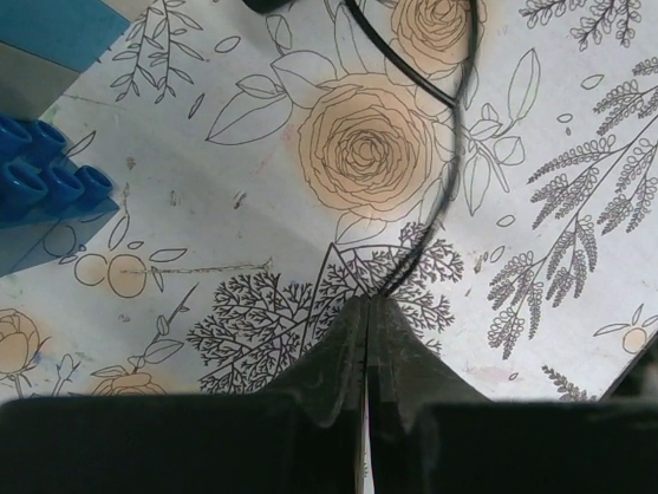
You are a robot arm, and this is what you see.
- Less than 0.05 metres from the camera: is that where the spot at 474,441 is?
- yes
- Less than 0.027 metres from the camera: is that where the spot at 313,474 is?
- no
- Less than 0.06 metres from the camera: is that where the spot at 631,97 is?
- no
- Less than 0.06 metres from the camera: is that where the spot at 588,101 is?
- no
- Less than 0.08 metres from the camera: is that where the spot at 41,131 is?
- no
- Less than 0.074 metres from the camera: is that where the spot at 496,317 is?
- no
